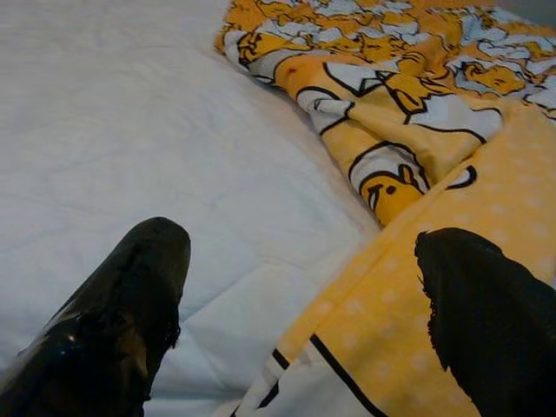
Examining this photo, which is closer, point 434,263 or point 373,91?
point 434,263

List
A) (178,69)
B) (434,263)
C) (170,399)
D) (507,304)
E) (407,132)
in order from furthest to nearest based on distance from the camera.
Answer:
(178,69)
(407,132)
(170,399)
(434,263)
(507,304)

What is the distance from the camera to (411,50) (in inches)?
25.55

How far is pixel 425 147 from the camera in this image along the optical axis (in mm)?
350

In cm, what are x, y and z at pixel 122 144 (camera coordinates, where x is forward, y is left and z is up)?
(44.1, 19.1, 7.7)

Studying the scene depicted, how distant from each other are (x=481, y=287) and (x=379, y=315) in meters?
0.202

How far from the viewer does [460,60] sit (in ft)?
2.304

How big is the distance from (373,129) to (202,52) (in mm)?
459

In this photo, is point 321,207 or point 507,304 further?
point 321,207

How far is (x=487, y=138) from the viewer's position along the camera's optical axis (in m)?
0.367

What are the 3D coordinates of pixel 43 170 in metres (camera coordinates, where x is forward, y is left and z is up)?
(0.396, 0.261, 0.040)

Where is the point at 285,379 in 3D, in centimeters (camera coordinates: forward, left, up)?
(26.9, -0.7, -13.2)

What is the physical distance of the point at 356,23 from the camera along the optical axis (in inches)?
34.30

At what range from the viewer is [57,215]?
0.348 metres

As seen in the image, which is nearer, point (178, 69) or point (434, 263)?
point (434, 263)

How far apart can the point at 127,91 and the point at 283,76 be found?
9.75 inches

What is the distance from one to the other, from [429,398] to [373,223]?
0.156 m

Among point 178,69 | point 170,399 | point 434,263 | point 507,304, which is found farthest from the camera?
point 178,69

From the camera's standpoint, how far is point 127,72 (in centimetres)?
60.9

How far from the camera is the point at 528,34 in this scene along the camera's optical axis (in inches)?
35.46

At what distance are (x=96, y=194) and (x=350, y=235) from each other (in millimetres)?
265

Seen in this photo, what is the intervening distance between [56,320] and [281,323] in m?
0.244

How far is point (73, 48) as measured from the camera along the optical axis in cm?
68.9
